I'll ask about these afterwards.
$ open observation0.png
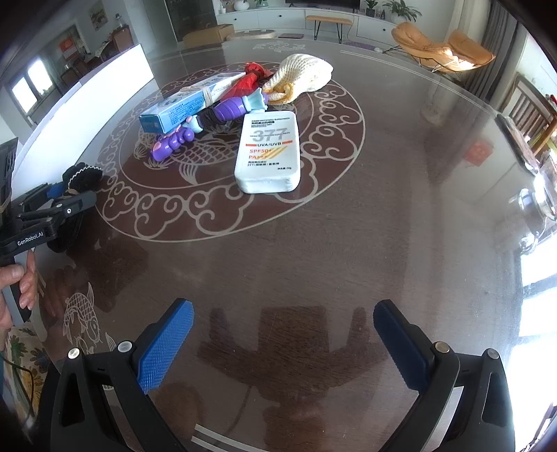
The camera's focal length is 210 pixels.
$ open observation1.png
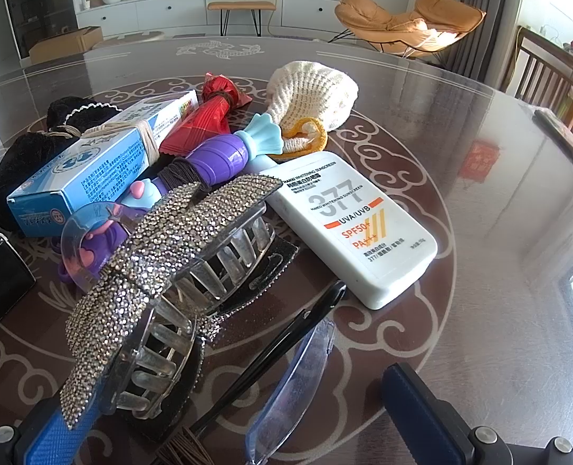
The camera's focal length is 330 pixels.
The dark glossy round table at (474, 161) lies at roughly 0.239 m from the camera.
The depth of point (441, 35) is 1.481 m.
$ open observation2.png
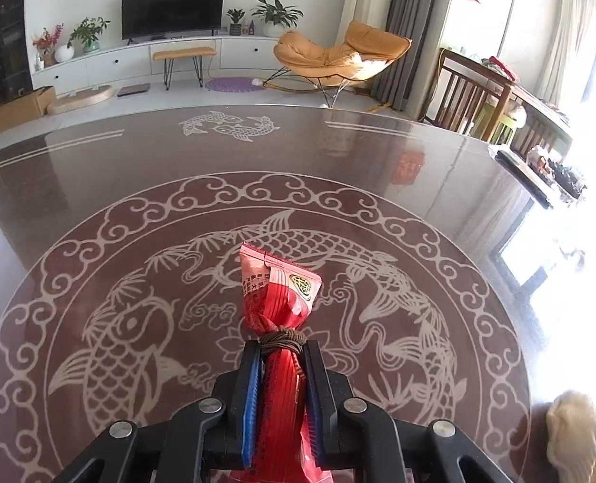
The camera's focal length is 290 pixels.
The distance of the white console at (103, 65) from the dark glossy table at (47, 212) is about 2.544 m.
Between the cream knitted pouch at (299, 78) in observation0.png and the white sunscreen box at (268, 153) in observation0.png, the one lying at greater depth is the cream knitted pouch.
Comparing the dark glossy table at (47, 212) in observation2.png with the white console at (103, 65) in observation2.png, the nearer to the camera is the dark glossy table.
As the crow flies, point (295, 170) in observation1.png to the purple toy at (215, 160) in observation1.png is 0.040 m.
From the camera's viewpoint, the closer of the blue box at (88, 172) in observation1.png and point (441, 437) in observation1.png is point (441, 437) in observation1.png.
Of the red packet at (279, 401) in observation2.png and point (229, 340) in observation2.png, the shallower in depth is the red packet at (279, 401) in observation2.png.
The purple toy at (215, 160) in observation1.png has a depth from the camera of 0.147 m.
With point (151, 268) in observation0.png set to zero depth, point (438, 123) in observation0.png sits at 0.052 m.
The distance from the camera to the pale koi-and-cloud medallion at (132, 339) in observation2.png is 0.141 m.
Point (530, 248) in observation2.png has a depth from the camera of 0.294 m.
